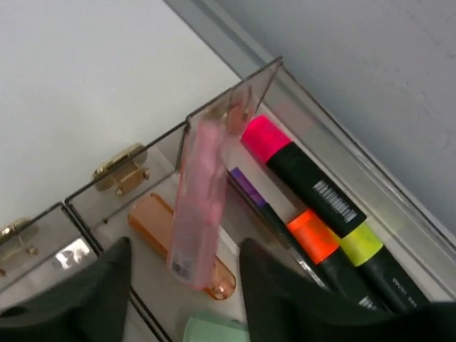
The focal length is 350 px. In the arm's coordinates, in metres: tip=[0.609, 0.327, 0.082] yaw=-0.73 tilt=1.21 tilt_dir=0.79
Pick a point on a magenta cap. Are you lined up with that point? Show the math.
Magenta cap: pixel (264, 140)
Where the gripper would land if lowered vertically: (171, 274)
Offset right in the image ≈ 0.064 m
Offset up in the image ≈ 0.092 m
Image right, in the arm's axes = (cos(yaw), sin(yaw)) = (cos(-0.73), sin(-0.73)) = (0.745, -0.667)
Image up, in the arm's axes = (-sin(yaw), cos(yaw)) = (0.667, 0.745)
Move = offset right × image right + offset up × image up = 0.064 × (0.745, -0.667) + 0.092 × (0.667, 0.745) = (0.109, 0.026) m
New position = tip + move = (0.609, 0.327) + (0.109, 0.026) = (0.718, 0.353) m
Distance to move = √(0.109² + 0.026²) = 0.112 m
Lined up (within 0.02 m)? 0.112 ≥ 0.02, so no
